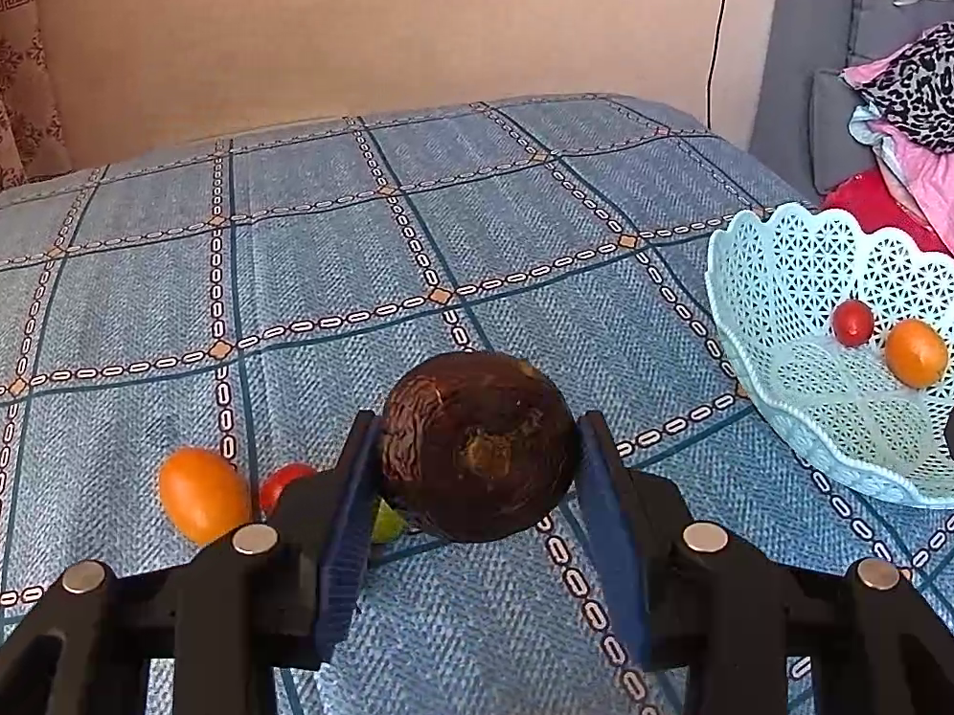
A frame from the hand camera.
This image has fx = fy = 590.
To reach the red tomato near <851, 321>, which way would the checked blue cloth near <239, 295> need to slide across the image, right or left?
right
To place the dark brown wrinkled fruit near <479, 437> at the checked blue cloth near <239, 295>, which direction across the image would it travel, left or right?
left
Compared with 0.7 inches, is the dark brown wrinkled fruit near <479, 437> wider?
yep
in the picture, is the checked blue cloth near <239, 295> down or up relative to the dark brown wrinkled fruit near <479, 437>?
up
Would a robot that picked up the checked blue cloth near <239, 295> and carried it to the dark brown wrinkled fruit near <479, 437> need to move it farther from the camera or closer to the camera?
closer
